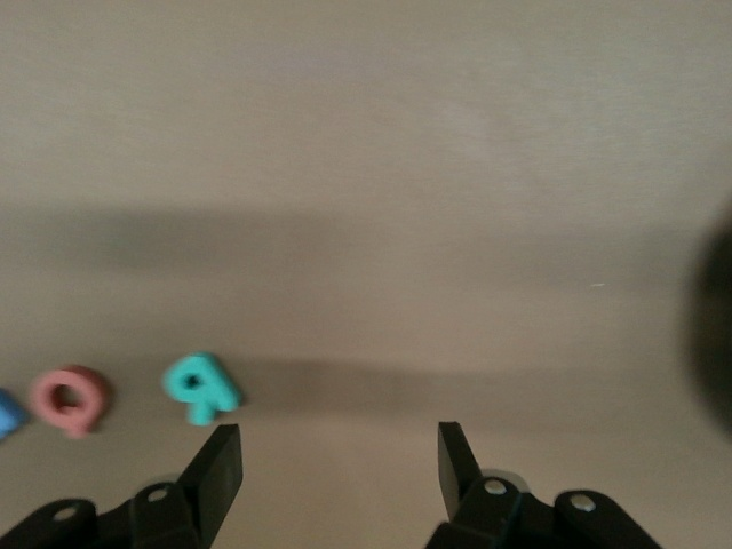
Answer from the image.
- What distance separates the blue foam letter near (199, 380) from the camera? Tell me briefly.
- Around 23.1 cm.
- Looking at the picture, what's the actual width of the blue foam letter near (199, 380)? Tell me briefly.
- Looks like 2.6 cm.
